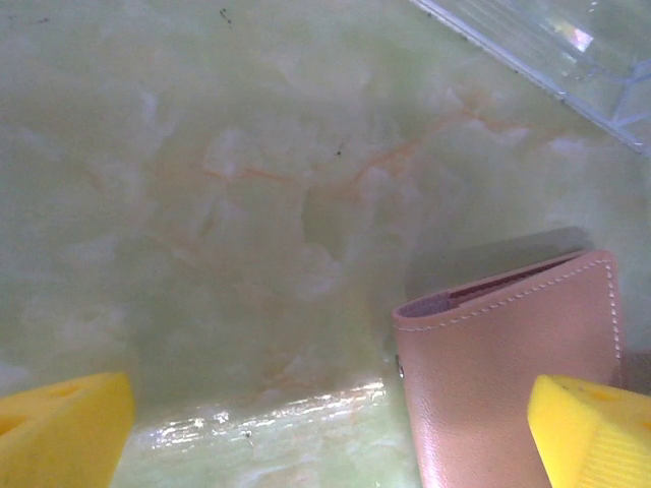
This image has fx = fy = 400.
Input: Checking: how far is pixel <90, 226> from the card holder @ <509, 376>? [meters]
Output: ~0.116 meters
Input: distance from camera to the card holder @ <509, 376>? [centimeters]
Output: ~11.1 centimeters
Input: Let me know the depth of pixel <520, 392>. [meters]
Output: ~0.113 meters
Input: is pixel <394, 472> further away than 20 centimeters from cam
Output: No
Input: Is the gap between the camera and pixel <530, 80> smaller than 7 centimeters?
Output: No
